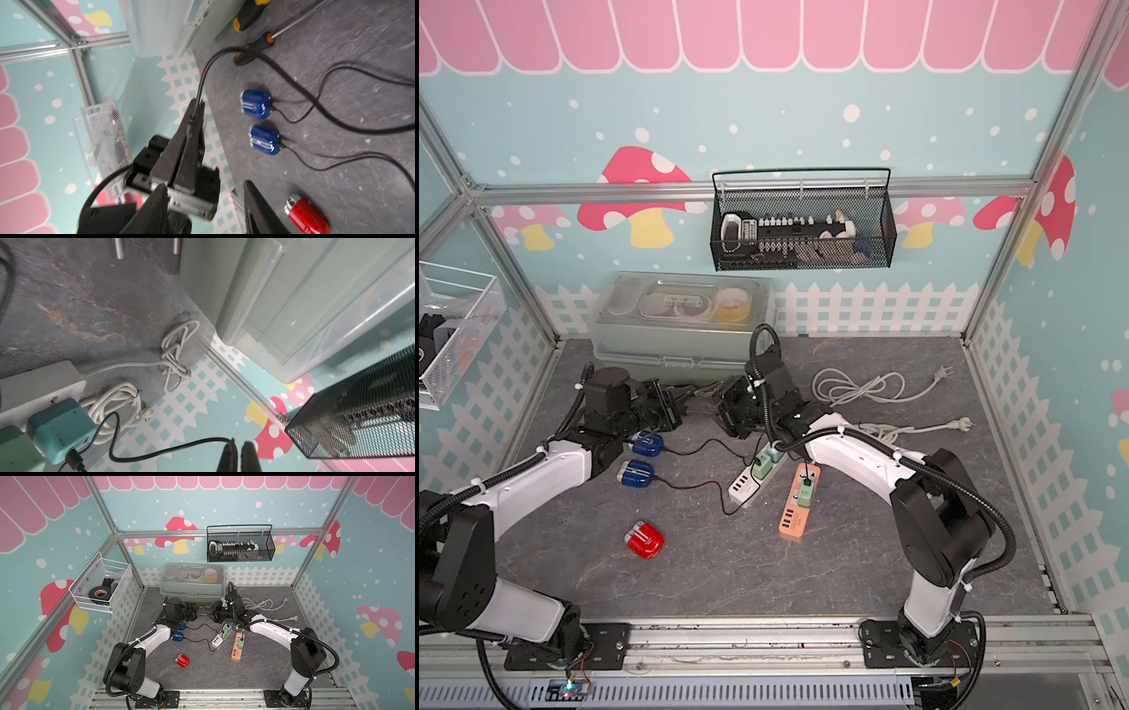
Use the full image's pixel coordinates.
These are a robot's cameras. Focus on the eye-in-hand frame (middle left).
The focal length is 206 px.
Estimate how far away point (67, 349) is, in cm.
22.3
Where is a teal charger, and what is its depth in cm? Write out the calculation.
Location: (60, 431)
Edge pixels: (45, 408), (75, 448)
Size in pixels = sqrt((75 - 45)^2 + (448 - 408)^2) = 50 px
Actual size ≈ 4.9 cm
Distance from the camera = focal length * actual size / size in pixels = 206 * 4.9 / 50 = 20.2 cm
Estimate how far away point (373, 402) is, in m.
0.295
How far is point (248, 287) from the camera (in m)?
0.196
